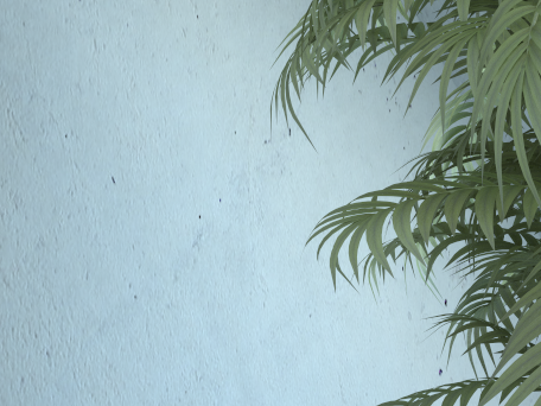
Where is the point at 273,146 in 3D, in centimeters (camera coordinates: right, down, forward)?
(1, -12, 223)

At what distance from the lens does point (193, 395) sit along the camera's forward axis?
6.79 feet

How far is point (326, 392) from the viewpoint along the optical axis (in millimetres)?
2306

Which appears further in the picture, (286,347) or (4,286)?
(286,347)

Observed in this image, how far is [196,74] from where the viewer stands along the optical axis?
210 centimetres

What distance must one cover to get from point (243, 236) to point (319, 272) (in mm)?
229

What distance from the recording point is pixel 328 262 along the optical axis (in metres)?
2.32

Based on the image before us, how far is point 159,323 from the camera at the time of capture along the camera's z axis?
202 cm

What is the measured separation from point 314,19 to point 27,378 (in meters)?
1.05

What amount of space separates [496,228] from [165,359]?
85 cm

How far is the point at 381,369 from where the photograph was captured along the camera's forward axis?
2.42 metres

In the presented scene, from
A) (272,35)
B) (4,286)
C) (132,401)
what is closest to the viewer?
(4,286)

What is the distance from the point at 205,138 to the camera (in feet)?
6.91

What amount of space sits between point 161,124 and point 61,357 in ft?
1.60

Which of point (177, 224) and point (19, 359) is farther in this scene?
point (177, 224)

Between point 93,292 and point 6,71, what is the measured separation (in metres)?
0.43

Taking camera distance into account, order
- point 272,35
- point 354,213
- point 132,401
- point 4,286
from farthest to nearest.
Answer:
point 272,35 > point 132,401 > point 4,286 > point 354,213

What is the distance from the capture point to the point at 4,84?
5.97 ft

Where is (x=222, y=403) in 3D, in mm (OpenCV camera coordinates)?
(-97, 400, 2116)

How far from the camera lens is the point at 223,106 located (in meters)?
2.14

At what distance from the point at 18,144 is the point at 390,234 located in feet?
3.18

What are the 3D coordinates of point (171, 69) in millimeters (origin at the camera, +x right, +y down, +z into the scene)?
(-195, -262, 2056)

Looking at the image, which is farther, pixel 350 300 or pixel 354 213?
pixel 350 300
